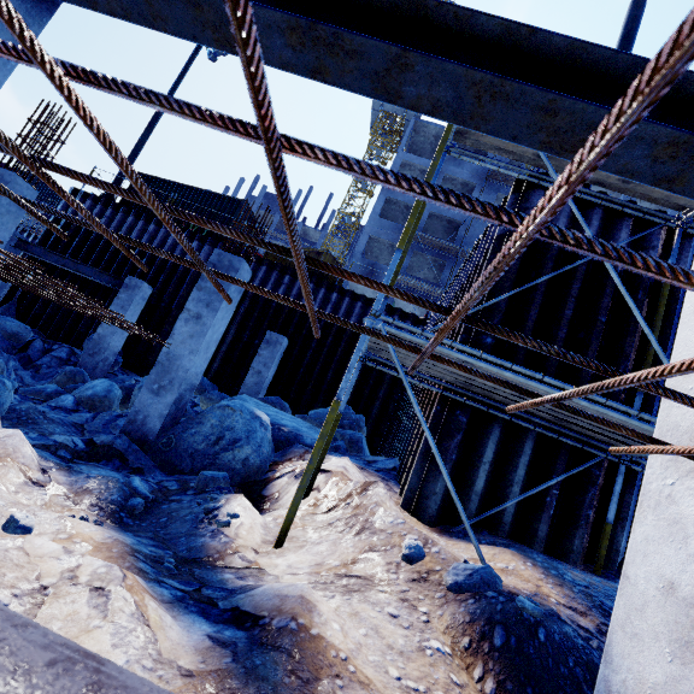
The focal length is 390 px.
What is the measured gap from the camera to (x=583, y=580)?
411 centimetres

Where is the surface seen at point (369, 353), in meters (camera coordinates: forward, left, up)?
(5.90, -0.33, -0.11)

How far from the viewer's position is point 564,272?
6.55 m

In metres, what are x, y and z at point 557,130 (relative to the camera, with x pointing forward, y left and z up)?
(2.10, -1.10, 1.13)

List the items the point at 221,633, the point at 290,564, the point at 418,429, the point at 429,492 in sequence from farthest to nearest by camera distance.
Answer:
the point at 418,429, the point at 429,492, the point at 290,564, the point at 221,633

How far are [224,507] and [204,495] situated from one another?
0.75 metres

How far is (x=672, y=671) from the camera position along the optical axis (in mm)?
1421

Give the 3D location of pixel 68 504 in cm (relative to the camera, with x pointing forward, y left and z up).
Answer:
(386, 290, -164)

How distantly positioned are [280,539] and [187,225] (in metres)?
16.4

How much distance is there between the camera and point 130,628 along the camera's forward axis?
171 cm

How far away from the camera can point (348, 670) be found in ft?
6.50

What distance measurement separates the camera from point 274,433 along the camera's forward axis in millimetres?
7578

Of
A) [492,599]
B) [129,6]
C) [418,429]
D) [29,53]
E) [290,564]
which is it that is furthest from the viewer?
[418,429]

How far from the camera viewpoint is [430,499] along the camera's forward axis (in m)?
5.51

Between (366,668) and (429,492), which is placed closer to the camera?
(366,668)

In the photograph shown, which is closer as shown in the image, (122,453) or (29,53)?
(29,53)

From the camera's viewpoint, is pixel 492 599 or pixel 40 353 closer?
pixel 492 599

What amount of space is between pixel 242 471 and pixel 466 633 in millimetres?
4236

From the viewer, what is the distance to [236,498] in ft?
14.4

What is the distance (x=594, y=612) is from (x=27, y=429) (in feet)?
27.1

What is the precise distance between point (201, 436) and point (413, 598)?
443 cm

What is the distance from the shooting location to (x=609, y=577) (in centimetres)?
509

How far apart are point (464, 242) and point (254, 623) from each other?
34.3 meters
